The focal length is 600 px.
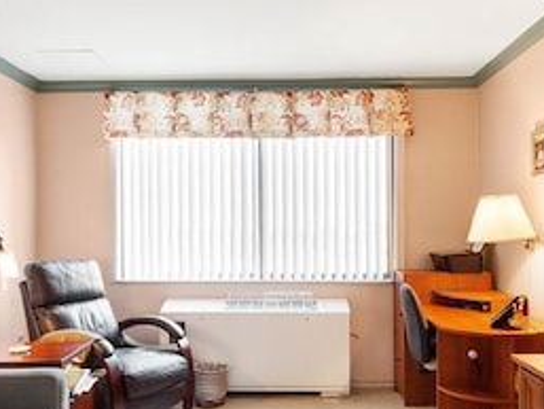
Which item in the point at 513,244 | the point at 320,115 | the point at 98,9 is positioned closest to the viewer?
the point at 98,9

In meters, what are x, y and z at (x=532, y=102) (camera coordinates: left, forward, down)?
(-1.56, 3.66, -0.60)

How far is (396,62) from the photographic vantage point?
4.28m

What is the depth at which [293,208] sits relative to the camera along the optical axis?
4.77 meters

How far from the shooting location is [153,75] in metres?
4.56

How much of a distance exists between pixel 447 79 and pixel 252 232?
1.92 metres

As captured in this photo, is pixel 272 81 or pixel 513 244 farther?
pixel 272 81

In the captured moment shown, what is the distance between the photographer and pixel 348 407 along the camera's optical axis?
414 cm

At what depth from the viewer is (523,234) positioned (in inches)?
135

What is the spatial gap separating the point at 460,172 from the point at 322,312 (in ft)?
5.02

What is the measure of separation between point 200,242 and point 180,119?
972 mm

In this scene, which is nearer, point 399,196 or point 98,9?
point 98,9

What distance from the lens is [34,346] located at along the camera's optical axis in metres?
3.11

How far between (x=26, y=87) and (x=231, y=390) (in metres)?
2.77

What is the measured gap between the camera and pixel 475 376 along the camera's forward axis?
3.35 meters

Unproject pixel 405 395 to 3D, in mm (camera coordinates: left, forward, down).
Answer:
(-943, 4210, 1354)

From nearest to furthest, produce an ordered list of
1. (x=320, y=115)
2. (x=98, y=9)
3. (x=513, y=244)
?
(x=98, y=9), (x=513, y=244), (x=320, y=115)

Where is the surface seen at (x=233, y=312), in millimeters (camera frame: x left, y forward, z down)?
(284, 4443, 812)

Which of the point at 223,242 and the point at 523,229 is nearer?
the point at 523,229

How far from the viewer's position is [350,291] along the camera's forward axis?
472 cm

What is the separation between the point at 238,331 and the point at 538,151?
237 cm

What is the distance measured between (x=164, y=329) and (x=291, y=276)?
1.13m

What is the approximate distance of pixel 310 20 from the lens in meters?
3.39
